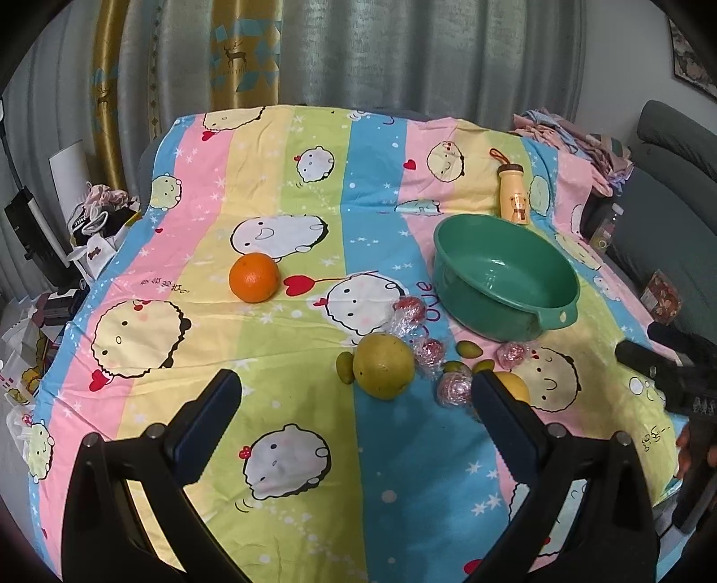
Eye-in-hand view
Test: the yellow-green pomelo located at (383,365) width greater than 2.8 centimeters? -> yes
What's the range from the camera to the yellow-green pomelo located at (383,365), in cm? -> The yellow-green pomelo located at (383,365) sits about 22 centimeters away.
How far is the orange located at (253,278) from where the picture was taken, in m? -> Around 0.31 meters.
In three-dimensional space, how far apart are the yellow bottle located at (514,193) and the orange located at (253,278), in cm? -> Roughly 54 centimeters.
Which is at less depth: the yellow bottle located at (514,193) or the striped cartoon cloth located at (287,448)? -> Pretty sure it's the striped cartoon cloth.
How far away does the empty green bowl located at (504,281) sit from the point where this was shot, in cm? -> Somewhere near 38 centimeters.
